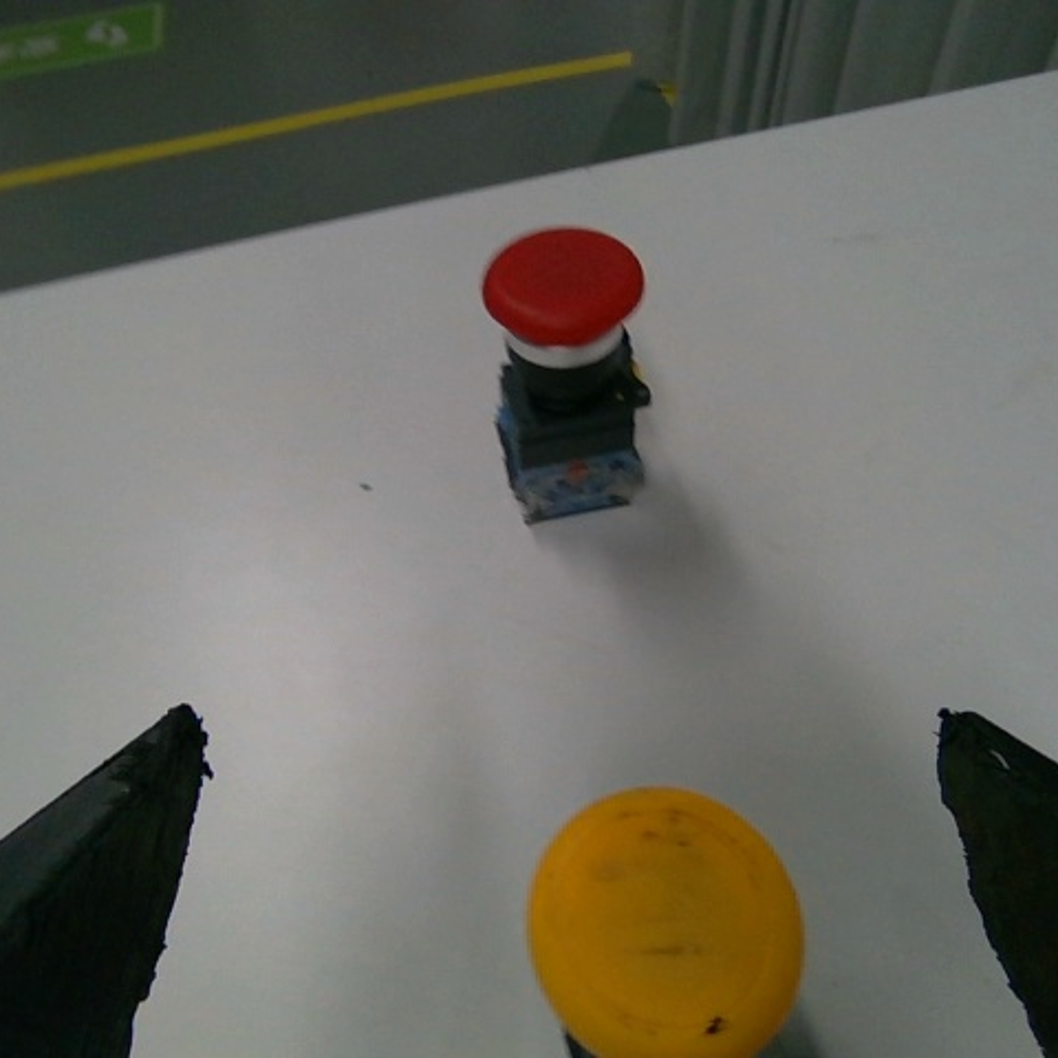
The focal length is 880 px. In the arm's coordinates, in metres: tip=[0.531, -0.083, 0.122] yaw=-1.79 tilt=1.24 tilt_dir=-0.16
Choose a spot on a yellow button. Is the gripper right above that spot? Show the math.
Yellow button: pixel (666, 913)
Where the gripper would land: (569, 842)
Error right in the image ~ 0.012 m
Error up in the image ~ -0.010 m
Image right, in the arm's axes = (cos(yaw), sin(yaw)) = (cos(-1.79), sin(-1.79)) = (-0.217, -0.976)
Image up, in the arm's axes = (-sin(yaw), cos(yaw)) = (0.976, -0.217)
Move = error right * image right + error up * image up = 0.012 * (-0.217, -0.976) + (-0.010) * (0.976, -0.217) = (-0.012, -0.010) m
Goal = tip + move = (0.531, -0.083) + (-0.012, -0.010) = (0.519, -0.093) m
Distance to move = sqrt((-0.012)**2 + (-0.010)**2) = 0.016 m
Lined up (within 0.02 m)? 0.016 < 0.02, so yes
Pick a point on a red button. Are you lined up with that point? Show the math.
Red button: pixel (563, 285)
Where the gripper would land: (569, 842)
Error right in the image ~ 0.005 m
Error up in the image ~ 0.125 m
Image right, in the arm's axes = (cos(yaw), sin(yaw)) = (cos(-1.79), sin(-1.79)) = (-0.217, -0.976)
Image up, in the arm's axes = (-sin(yaw), cos(yaw)) = (0.976, -0.217)
Move = error right * image right + error up * image up = 0.005 * (-0.217, -0.976) + 0.125 * (0.976, -0.217) = (0.121, -0.032) m
Goal = tip + move = (0.531, -0.083) + (0.121, -0.032) = (0.652, -0.115) m
Distance to move = sqrt(0.121**2 + (-0.032)**2) = 0.125 m
Lined up (within 0.02 m)? 0.125 >= 0.02, so no
